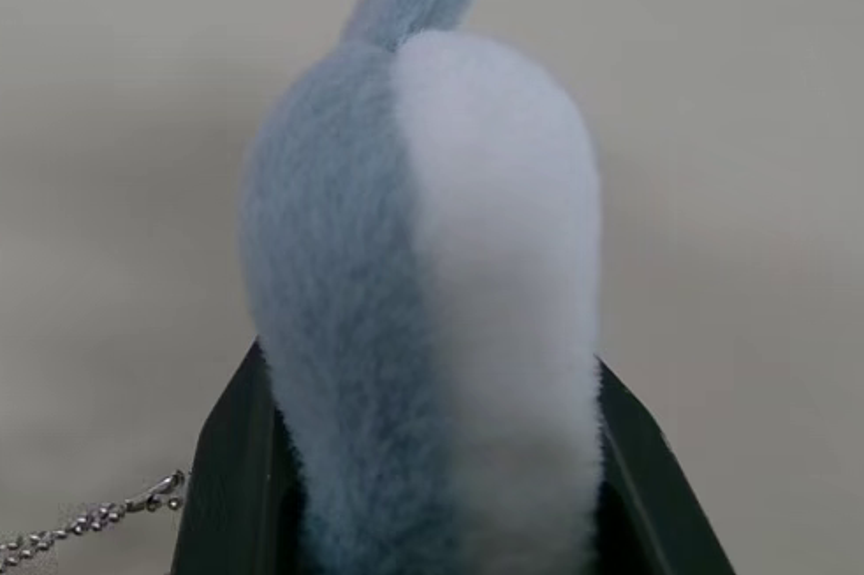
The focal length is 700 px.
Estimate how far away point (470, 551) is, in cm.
5.8
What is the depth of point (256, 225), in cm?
6.7
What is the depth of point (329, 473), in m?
0.061
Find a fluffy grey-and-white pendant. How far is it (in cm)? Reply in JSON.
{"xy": [426, 275], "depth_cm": 5.8}
